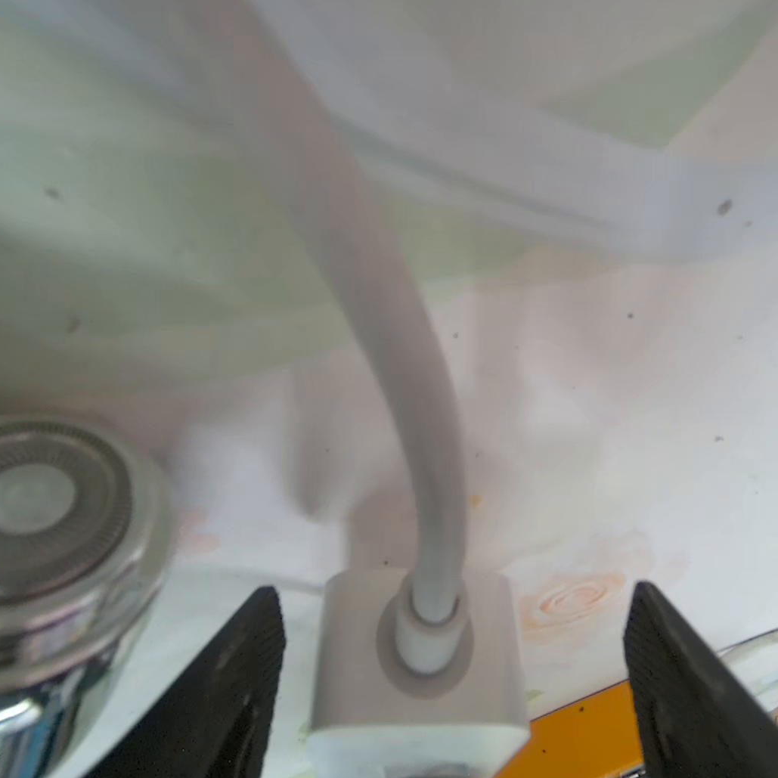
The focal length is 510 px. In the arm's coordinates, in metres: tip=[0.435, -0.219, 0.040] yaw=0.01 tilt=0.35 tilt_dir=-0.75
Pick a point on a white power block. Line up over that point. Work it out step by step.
White power block: pixel (412, 729)
Spot straight below the gripper: (460, 617)
Gap right in the picture ~ -0.011 m
Gap up in the picture ~ -0.003 m
Picture right, in the arm's axes = (cos(yaw), sin(yaw)) = (cos(0.01), sin(0.01)) = (1.000, 0.010)
Picture up, in the arm's axes = (-sin(yaw), cos(yaw)) = (-0.010, 1.000)
Move = gap right * picture right + gap up * picture up = -0.011 * (1.000, 0.010) + (-0.003) * (-0.010, 1.000) = (-0.011, -0.003) m
New position = tip + move = (0.435, -0.219) + (-0.011, -0.003) = (0.424, -0.222) m
Length of the move = sqrt((-0.011)**2 + (-0.003)**2) = 0.011 m
Already lined up (within 0.02 m)? 0.011 < 0.02, so yes
